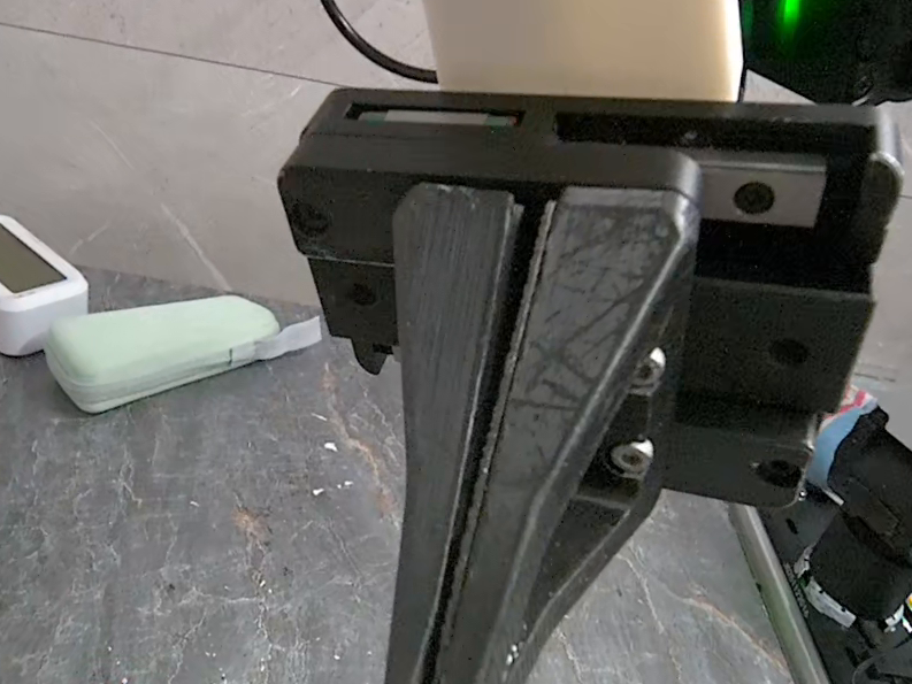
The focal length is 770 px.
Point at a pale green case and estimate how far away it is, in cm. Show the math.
Position in the image: (121, 354)
Edge pixels: (53, 374), (264, 308)
Apparent span = √((264 − 53)² + (374 − 308)²) = 221 px
Real span ≈ 17.0 cm
Depth = focal length × real span / apparent span = 770 × 17.0 / 221 = 59.2 cm
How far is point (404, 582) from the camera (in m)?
0.10
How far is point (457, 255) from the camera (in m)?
0.12
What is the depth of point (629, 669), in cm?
48.5
